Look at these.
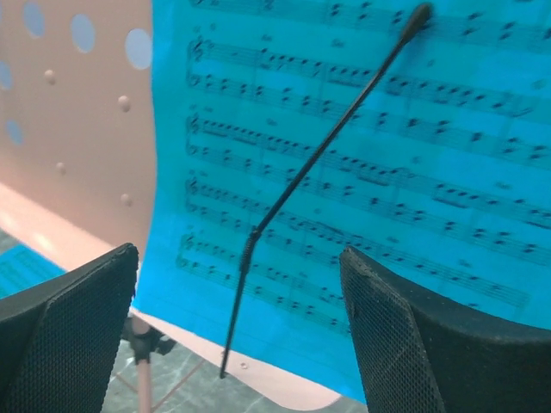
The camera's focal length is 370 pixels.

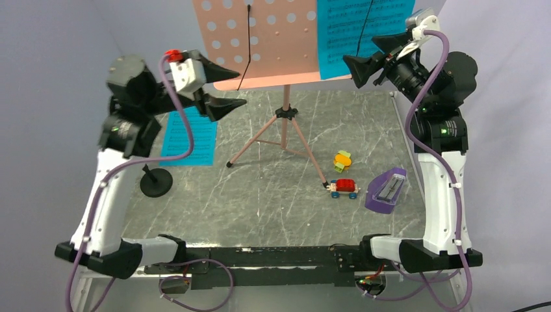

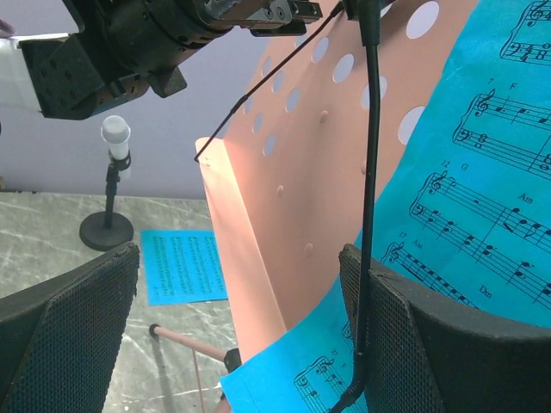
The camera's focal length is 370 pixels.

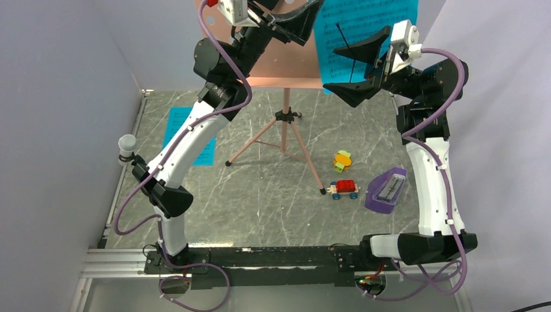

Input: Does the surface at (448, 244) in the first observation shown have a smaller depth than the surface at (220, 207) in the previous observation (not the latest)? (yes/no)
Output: yes
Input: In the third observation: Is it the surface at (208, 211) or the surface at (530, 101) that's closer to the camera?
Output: the surface at (530, 101)
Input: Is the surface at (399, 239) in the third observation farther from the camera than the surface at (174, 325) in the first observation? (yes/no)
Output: no
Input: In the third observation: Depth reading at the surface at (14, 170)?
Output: about 0.822 m
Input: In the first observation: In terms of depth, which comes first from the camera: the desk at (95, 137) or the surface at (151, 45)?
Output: the surface at (151, 45)
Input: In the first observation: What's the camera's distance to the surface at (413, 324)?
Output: about 0.083 m
